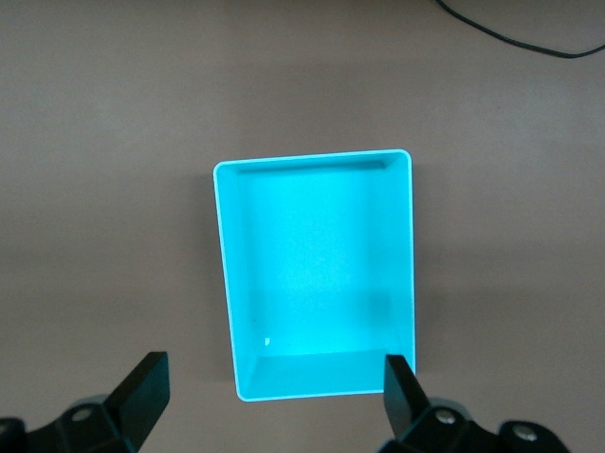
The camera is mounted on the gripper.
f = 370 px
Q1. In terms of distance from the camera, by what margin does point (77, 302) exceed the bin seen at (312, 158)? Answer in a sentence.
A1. The front-to-back separation from the bin seen at (312, 158) back to point (77, 302) is 121mm.

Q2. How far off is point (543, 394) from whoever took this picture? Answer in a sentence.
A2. The range from the camera to point (543, 394) is 599mm.

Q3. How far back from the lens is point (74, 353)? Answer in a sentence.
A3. Point (74, 353) lies at roughly 593mm from the camera.

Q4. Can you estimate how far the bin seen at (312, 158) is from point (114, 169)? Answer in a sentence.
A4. The Euclidean distance from point (114, 169) to the bin seen at (312, 158) measures 307mm.

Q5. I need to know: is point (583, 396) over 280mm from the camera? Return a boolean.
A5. true

